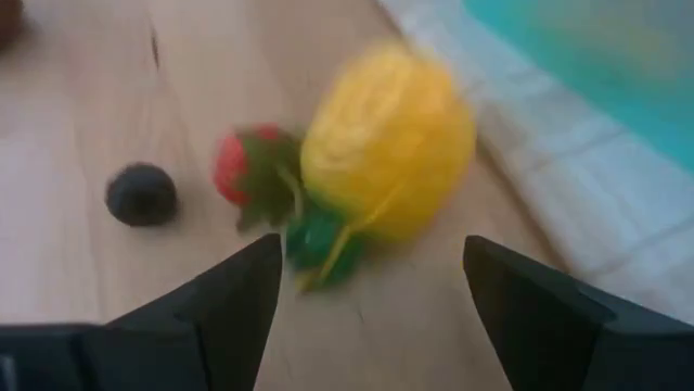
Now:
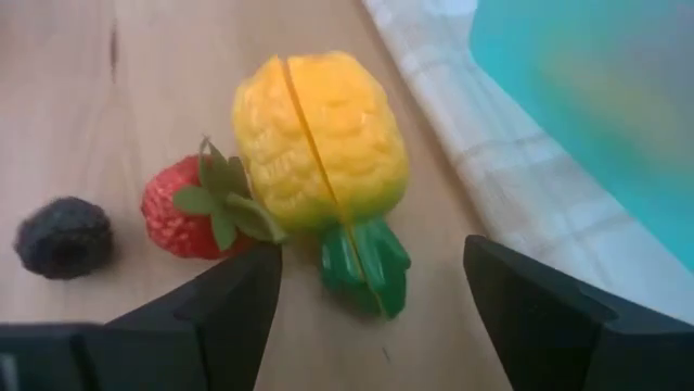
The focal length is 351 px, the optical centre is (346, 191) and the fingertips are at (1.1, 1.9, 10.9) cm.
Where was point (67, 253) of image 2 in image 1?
[144, 204]
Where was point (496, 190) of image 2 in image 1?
[493, 117]
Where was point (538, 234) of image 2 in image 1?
[535, 150]
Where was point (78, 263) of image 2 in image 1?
[153, 212]
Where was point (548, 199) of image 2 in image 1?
[542, 121]
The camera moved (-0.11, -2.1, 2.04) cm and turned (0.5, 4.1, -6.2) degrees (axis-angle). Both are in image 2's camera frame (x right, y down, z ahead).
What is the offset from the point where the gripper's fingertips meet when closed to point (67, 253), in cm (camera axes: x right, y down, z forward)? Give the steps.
Match in image 1: (144, 204)
Lens distortion: small
With the camera's turn undone = (144, 204) rotated by (-0.5, -4.1, 6.2) degrees = (109, 183)
Parallax in y = 183 − 253 = -70 px
Pixels from centre = 183 − 191 = -8 px
Depth = (focal length × move down − pixels from centre × move ahead) ÷ parallax = (351 × (-2.1) − (-8) × 2.04) ÷ (-70) = (-737.1 − (-16.32)) ÷ (-70) = -720.78 ÷ (-70) = 10.3 cm
Right of the camera = (x − centre x) × depth ÷ focal length = (67 − 346) × 10.3 ÷ 351 = -8.2 cm
Down from the camera = (y − centre y) × depth ÷ focal length = (253 − 191) × 10.3 ÷ 351 = 1.8 cm
From the fingertips = (right, down, depth) − fingertips = (-8.2, 1.8, 10.3) − (1.1, 1.9, 10.9) = (-9.3, -0.1, -0.6) cm
Between the fingers? no
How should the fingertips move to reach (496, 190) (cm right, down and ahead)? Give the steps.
Match in image 1: (493, 117)
Lens distortion: small
With the camera's turn undone = (493, 117) rotated by (-0.5, -4.1, 6.2) degrees = (471, 137)
Parallax in y = 137 − 190 = -53 px
Pixels from centre = 137 − 191 = -54 px
Depth = (focal length × move down − pixels from centre × move ahead) ÷ parallax = (351 × (-2.1) − (-54) × 2.04) ÷ (-53) = (-737.1 − (-110.16)) ÷ (-53) = -626.94 ÷ (-53) = 11.8 cm
Right of the camera = (x − centre x) × depth ÷ focal length = (496 − 346) × 11.8 ÷ 351 = 5.0 cm
Down from the camera = (y − centre y) × depth ÷ focal length = (190 − 191) × 11.8 ÷ 351 = 0.0 cm
From the fingertips = (right, down, depth) − fingertips = (5.0, 0.0, 11.8) − (1.1, 1.9, 10.9) = (3.9, -1.9, 0.9) cm
Between the fingers? no
